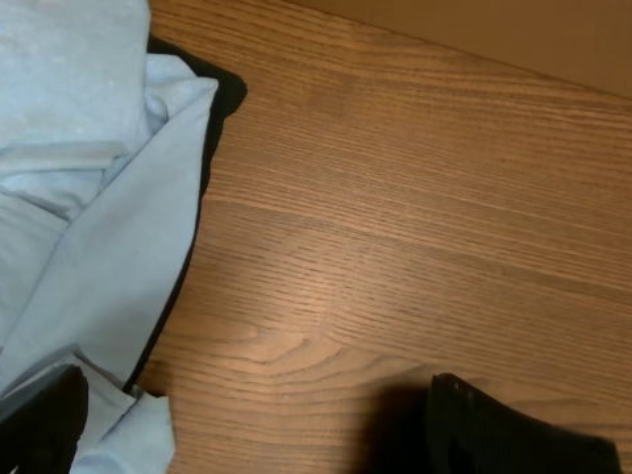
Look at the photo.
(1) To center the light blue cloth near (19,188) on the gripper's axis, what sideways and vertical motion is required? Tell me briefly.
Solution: It's 0.160 m left and 0.023 m down.
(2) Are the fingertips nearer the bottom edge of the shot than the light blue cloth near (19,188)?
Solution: Yes.
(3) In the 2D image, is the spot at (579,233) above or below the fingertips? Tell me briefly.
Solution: The spot at (579,233) appears above the fingertips in the 2D image.
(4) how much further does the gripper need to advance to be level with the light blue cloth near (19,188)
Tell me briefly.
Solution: 0.198 m or so.
